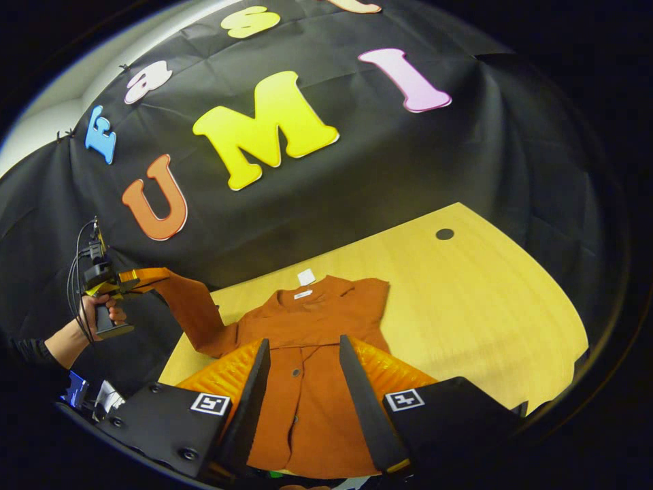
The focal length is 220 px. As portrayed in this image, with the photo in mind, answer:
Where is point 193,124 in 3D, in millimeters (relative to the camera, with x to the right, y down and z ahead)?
(-383, -418, 469)

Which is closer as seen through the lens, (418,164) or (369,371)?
(369,371)

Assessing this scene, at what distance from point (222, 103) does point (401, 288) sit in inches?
29.16

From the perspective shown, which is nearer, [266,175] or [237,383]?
[237,383]

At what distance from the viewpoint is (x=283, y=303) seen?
0.594m

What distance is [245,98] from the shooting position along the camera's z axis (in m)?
0.448

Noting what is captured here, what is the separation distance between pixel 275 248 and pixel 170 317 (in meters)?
0.717

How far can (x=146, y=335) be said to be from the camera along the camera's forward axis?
27.41 inches

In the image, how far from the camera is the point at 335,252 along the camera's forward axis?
0.739 meters

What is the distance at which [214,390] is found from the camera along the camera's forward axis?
0.231ft

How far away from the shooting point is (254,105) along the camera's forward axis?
1.513ft

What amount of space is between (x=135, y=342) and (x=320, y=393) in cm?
99.0

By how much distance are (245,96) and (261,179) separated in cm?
29.4

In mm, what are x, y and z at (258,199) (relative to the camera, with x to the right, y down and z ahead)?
(-198, -154, 612)

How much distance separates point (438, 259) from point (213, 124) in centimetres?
74.2

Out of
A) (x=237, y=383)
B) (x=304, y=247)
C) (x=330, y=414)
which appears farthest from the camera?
(x=304, y=247)

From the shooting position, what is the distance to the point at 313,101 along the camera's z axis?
466mm

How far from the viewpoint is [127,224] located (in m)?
0.594

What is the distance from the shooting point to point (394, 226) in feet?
2.301

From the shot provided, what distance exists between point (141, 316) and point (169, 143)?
2.874 feet

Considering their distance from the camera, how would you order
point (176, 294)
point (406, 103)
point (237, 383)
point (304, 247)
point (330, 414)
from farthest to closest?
point (304, 247) > point (406, 103) > point (176, 294) > point (330, 414) > point (237, 383)

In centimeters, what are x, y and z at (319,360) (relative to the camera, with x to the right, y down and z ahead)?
(-0.8, 25.8, 37.7)

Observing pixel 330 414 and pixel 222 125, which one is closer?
pixel 330 414
